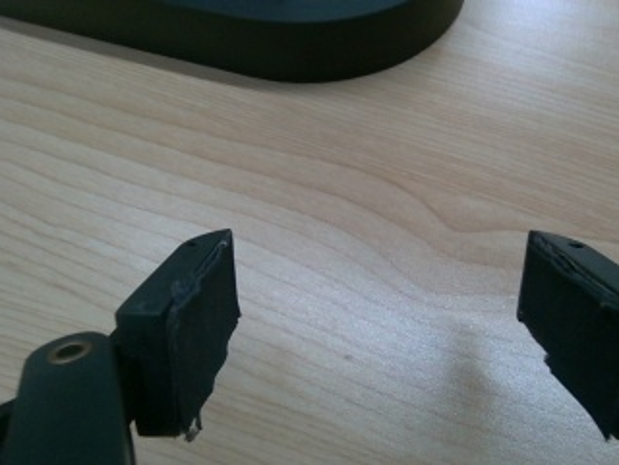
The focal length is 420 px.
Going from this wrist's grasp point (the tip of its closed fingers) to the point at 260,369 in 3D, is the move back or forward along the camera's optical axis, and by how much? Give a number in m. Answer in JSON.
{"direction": "forward", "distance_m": 0.018}

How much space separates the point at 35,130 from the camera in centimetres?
18.6

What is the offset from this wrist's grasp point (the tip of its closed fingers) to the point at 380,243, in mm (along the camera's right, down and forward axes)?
(7, -3, 33)

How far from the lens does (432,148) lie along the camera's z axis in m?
0.16

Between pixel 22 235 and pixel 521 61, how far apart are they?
21.2 centimetres

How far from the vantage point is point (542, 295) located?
85mm

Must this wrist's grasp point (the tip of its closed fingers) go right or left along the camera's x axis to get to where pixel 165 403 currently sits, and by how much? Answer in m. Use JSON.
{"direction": "left", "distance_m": 0.040}

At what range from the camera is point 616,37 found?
0.578 feet

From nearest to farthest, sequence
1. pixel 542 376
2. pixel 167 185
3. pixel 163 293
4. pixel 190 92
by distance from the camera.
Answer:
1. pixel 163 293
2. pixel 542 376
3. pixel 167 185
4. pixel 190 92

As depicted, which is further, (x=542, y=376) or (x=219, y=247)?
(x=542, y=376)

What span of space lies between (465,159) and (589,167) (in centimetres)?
4.6

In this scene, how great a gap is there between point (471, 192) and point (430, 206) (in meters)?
0.02

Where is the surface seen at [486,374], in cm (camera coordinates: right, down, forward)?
(5.3, 4.2, 12.1)

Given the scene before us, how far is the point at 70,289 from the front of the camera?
14.9cm

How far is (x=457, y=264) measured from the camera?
13.7 cm

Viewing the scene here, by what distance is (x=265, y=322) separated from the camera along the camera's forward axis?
0.14 metres

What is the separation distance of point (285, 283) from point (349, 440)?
5.1 centimetres

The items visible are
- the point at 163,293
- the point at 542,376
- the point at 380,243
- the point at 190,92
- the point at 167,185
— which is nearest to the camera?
the point at 163,293

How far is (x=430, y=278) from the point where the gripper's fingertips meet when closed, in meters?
0.04

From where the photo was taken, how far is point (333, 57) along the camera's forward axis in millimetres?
170

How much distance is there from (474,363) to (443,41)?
0.14m

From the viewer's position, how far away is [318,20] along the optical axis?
156 mm

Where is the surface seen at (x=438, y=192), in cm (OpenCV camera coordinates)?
(4.7, -1.5, 15.1)

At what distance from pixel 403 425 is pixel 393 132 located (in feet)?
0.35

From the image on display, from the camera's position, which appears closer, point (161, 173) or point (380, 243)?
point (380, 243)

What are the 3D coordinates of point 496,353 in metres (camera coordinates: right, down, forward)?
(0.057, 0.037, 0.123)

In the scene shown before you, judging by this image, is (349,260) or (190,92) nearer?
(349,260)
